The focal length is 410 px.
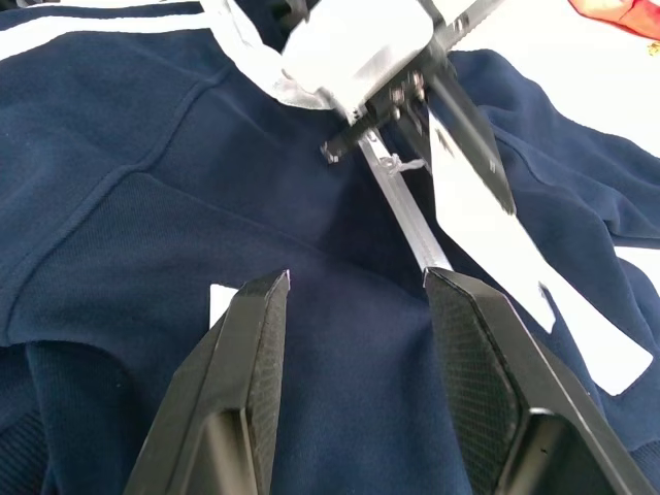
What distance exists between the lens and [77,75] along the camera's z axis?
0.176 m

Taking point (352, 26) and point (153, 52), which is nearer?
point (352, 26)

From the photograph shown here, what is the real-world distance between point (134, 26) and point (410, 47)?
0.152 m

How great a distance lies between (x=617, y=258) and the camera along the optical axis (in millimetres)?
201

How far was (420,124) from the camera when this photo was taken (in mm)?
161

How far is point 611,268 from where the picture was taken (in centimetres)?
19.7

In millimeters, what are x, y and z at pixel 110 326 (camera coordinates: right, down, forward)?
(-58, 21, 109)

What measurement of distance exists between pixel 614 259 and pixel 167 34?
0.836ft

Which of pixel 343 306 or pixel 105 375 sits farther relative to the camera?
pixel 343 306

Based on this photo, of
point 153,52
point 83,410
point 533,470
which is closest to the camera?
point 533,470

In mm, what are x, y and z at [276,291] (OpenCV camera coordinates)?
(-11, 9, 89)

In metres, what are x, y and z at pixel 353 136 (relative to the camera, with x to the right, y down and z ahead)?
(0.013, -0.050, 0.183)

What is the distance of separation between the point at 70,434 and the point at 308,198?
0.128 metres

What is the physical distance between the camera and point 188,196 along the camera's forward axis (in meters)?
0.160

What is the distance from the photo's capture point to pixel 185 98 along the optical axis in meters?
0.194

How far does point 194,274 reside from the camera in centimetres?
12.7

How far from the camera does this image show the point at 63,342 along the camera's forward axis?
10.6 centimetres

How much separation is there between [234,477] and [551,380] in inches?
1.99

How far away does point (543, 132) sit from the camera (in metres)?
0.280

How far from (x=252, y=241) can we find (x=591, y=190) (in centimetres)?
22.0

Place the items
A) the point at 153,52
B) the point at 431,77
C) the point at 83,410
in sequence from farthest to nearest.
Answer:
the point at 153,52, the point at 431,77, the point at 83,410

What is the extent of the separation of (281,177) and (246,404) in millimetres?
144

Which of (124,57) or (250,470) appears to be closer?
(250,470)
